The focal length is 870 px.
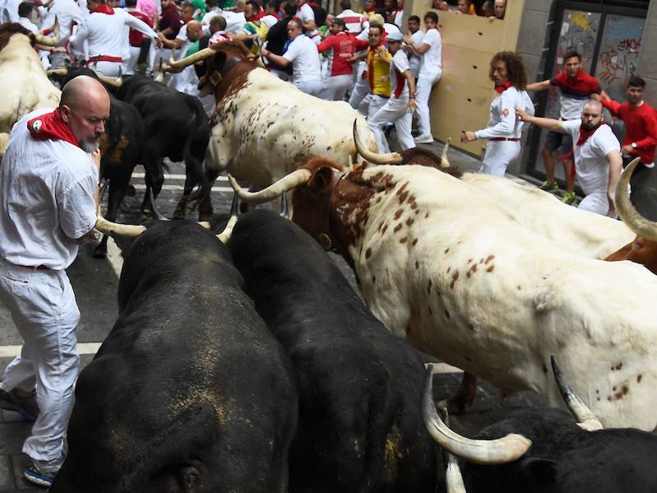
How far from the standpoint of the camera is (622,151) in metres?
11.3

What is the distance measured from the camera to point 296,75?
14323 millimetres

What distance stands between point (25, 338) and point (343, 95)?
12.1 metres

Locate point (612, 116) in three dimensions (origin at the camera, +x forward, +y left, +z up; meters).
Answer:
(11.81, -3.85, 1.76)

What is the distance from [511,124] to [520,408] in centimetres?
701

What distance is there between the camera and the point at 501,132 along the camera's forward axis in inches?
404

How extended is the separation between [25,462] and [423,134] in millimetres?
12262

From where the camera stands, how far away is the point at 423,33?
16806 millimetres

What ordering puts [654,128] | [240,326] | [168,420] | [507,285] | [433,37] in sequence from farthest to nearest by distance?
1. [433,37]
2. [654,128]
3. [507,285]
4. [240,326]
5. [168,420]

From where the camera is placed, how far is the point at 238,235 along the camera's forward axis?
5.25m

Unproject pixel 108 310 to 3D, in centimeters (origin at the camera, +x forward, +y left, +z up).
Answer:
(733, 186, -54)

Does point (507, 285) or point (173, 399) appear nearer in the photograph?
point (173, 399)

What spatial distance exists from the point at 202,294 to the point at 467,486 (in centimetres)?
145

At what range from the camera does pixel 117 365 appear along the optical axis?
358cm

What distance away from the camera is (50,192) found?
14.4 ft

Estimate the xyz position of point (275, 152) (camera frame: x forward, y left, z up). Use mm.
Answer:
(8908, 550, 964)

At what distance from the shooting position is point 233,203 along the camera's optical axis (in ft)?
18.1

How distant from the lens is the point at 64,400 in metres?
4.73

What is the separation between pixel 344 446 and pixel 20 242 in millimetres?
2030

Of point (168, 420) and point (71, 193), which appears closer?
point (168, 420)

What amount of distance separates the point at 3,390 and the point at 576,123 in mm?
6607

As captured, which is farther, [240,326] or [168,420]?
[240,326]

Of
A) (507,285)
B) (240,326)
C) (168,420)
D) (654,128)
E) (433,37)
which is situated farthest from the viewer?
(433,37)
